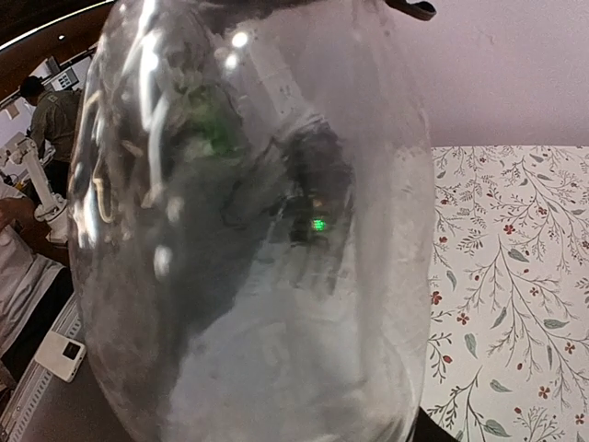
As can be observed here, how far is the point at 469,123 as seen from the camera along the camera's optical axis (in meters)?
0.566

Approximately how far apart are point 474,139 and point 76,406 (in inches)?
35.66

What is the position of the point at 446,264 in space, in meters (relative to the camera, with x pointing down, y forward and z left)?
(0.060, 0.381, -0.200)

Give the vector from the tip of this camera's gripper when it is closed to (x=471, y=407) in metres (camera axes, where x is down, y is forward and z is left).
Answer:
(0.136, 0.149, -0.175)

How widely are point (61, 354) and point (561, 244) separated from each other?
33.55 inches

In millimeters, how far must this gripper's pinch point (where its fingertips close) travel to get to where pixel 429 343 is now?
279

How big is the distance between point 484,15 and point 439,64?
0.137 meters

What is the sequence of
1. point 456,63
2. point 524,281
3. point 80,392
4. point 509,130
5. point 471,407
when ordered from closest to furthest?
point 471,407, point 524,281, point 80,392, point 456,63, point 509,130

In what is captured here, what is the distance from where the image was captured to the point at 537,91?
461mm

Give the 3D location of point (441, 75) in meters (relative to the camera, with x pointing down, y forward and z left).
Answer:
(-0.279, 0.520, -0.282)

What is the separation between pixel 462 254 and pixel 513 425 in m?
0.233

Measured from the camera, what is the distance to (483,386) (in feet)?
0.829

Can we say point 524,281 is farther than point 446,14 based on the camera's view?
No

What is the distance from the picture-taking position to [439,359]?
29.4 cm

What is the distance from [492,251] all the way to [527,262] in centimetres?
5.3

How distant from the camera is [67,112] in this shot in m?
1.910

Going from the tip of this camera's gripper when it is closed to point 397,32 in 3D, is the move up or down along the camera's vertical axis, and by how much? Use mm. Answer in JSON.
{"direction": "up", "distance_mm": 399}

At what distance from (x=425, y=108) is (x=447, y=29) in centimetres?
17.2

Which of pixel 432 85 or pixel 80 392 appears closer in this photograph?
pixel 80 392

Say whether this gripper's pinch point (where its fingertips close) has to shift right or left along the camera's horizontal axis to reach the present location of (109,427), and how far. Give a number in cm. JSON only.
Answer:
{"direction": "left", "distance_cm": 26.6}

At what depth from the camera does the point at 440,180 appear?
0.504 meters

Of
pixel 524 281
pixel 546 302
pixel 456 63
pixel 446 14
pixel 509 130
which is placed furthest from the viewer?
pixel 509 130

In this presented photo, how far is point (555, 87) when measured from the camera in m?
0.438

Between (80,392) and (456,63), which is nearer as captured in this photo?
(80,392)

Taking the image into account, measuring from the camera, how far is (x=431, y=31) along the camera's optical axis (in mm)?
470

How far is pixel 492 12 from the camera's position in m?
0.400

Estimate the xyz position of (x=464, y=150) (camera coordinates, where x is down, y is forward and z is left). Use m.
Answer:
(-0.135, 0.547, -0.331)
